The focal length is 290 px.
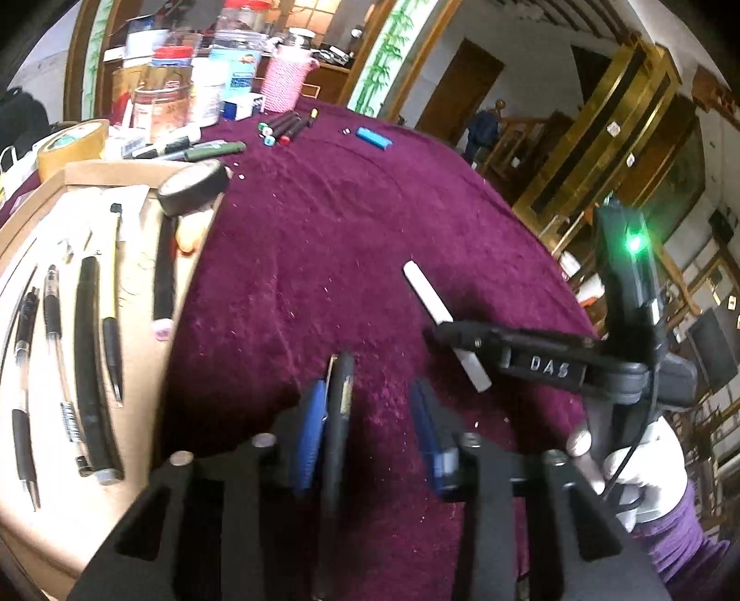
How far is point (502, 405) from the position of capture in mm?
202

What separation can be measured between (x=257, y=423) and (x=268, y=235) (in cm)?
15.2

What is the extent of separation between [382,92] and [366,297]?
141.6 centimetres

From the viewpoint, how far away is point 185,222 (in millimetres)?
163

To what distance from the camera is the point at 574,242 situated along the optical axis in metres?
2.157

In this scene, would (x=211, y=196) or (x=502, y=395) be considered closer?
(x=211, y=196)

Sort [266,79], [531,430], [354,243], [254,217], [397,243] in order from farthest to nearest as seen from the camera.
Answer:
1. [266,79]
2. [397,243]
3. [354,243]
4. [254,217]
5. [531,430]

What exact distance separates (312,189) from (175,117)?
21.7 cm

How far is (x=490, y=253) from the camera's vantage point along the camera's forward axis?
0.365m

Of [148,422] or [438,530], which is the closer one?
[148,422]

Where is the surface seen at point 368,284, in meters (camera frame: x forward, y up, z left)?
(0.229, 0.021, -0.001)

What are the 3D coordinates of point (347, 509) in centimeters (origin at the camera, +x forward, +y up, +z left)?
(11.9, -10.2, 1.0)

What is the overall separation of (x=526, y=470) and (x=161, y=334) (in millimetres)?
170

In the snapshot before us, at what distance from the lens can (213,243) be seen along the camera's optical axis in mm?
192

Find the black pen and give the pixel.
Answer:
[339, 407]

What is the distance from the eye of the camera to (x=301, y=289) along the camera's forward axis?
19.8cm

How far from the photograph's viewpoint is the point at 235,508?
0.048 m

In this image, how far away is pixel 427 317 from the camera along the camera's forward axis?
231 mm
